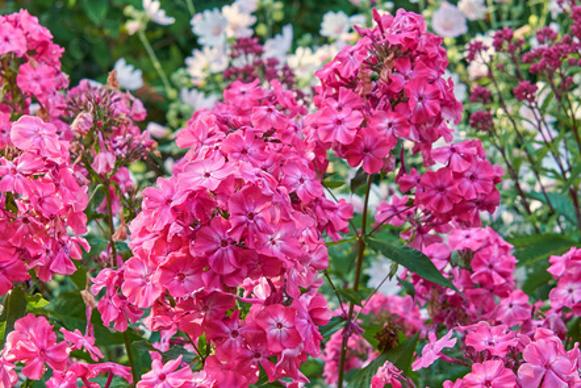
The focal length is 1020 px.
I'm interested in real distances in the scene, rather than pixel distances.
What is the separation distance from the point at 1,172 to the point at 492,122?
118cm

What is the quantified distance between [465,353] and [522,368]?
13 centimetres

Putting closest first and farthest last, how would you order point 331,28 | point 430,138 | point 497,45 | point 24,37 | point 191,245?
point 191,245 → point 430,138 → point 24,37 → point 497,45 → point 331,28

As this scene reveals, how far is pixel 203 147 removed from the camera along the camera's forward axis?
1.30 m

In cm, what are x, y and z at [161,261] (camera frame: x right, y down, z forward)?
(-15, 8, 119)

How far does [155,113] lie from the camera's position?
179 inches

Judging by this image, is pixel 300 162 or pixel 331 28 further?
pixel 331 28

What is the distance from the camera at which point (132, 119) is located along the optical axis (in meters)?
1.77

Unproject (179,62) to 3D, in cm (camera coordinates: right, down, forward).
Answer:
(-50, -59, 459)

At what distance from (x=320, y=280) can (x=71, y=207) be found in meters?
0.37

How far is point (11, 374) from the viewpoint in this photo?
137 cm

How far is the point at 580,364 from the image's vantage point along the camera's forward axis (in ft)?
4.31

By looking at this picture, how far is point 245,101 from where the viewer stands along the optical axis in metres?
1.65

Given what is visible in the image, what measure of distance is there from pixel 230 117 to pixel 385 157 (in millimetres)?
226

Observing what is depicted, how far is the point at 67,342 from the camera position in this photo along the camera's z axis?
1391 millimetres

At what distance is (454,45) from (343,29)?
1.22 ft

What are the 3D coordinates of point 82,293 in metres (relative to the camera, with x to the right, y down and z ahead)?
(-0.29, 0.14, 1.44)

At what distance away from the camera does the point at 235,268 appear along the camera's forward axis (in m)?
1.18

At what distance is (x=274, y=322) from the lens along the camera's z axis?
123 centimetres

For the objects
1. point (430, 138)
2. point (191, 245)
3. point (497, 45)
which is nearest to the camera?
point (191, 245)

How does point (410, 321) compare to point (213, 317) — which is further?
point (410, 321)

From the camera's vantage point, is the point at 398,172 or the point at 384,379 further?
the point at 398,172

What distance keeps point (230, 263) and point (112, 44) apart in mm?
3462
